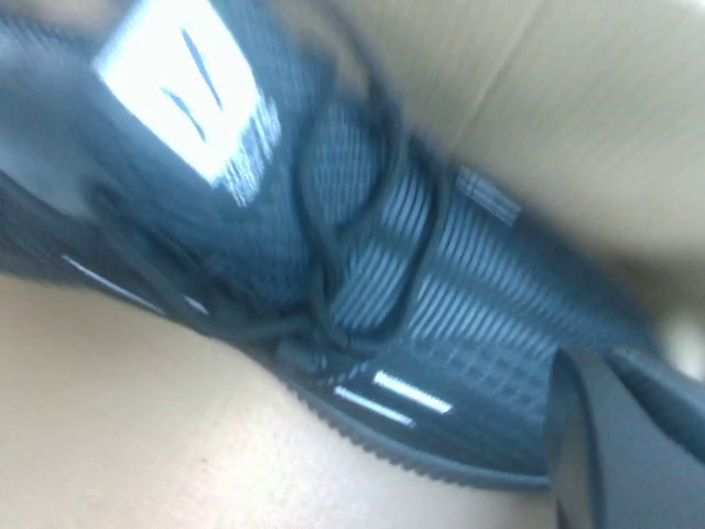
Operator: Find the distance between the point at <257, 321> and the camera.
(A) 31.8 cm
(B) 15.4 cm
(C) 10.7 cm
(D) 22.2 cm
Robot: D
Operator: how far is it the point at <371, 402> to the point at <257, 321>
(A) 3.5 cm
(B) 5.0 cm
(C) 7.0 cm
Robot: B
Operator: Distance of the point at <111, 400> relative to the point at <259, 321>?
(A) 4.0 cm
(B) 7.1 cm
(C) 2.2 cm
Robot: B
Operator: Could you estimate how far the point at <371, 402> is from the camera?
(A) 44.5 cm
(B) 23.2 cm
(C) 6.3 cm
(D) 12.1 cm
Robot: B
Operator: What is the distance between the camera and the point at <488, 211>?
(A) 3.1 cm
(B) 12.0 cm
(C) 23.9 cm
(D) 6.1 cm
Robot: C
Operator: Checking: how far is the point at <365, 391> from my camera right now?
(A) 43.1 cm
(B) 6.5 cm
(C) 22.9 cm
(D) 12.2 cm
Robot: C
